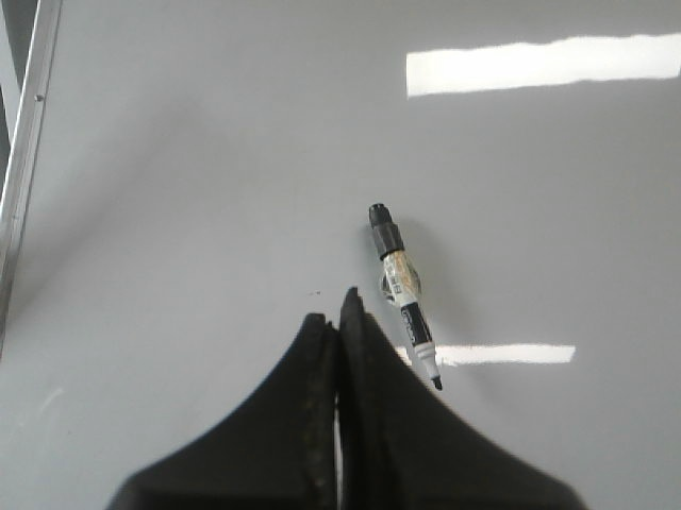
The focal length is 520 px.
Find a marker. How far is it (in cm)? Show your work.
Location: (400, 276)
Edge pixels: (382, 204), (424, 365)
Size in pixels = sqrt((424 - 382)^2 + (365 - 204)^2) = 166 px
True size ≈ 11.9 cm
Depth = focal length * true size / size in pixels = 520 * 11.9 / 166 = 37.3 cm
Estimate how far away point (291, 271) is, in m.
0.400
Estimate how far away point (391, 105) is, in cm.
44.0
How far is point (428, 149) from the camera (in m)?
0.428
